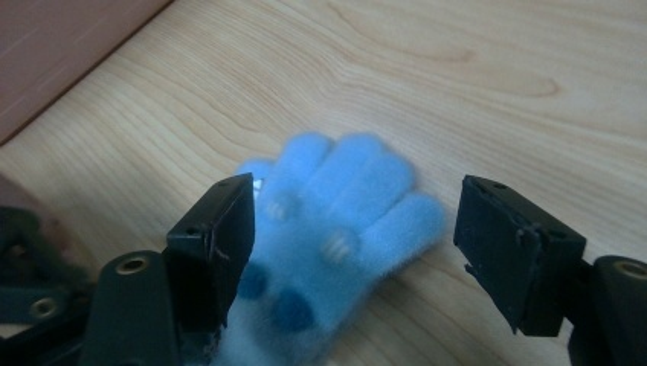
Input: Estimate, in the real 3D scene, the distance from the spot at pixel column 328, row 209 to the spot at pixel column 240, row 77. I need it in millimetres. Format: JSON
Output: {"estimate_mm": 115}
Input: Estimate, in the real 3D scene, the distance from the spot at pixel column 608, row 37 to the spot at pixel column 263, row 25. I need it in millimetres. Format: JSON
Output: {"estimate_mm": 185}
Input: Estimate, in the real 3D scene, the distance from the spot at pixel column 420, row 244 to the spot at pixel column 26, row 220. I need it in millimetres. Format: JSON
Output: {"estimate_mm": 122}
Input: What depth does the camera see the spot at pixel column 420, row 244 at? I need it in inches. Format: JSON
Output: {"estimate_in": 4.8}
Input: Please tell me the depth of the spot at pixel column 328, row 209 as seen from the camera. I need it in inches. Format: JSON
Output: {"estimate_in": 5.0}
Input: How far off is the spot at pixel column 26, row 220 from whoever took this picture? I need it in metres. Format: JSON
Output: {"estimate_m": 0.092}
